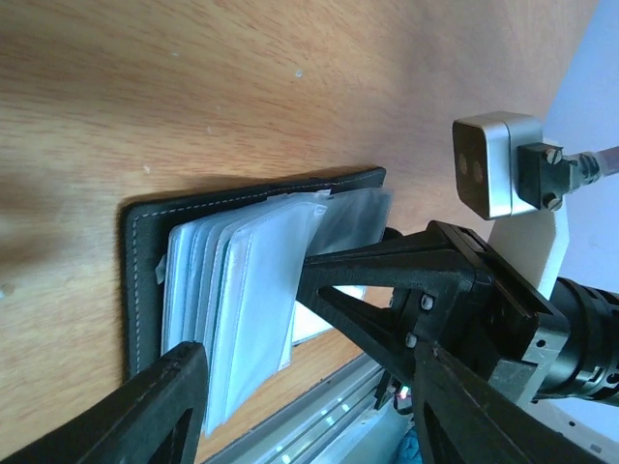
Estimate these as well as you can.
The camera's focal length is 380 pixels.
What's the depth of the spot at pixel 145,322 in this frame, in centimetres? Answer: 12.5 centimetres
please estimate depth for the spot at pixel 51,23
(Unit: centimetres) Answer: 7.9 centimetres
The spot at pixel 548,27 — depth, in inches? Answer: 16.0 inches
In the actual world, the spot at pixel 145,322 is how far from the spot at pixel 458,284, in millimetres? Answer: 120 millimetres
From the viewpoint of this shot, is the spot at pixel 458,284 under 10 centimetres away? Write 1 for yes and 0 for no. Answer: 0
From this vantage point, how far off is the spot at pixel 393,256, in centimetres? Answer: 17.4 centimetres
